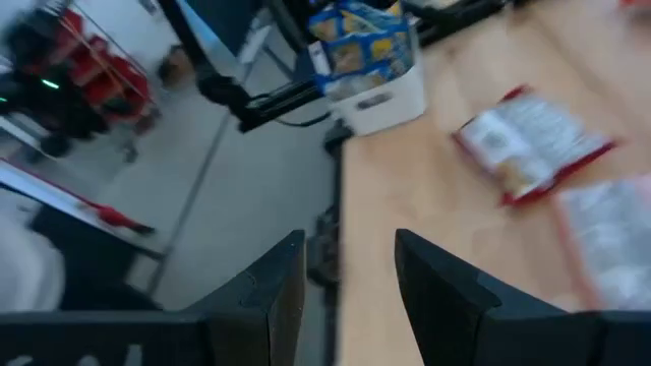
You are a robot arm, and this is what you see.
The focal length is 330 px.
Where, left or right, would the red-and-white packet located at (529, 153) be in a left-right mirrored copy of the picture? left
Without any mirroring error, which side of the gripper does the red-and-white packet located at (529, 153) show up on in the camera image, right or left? right
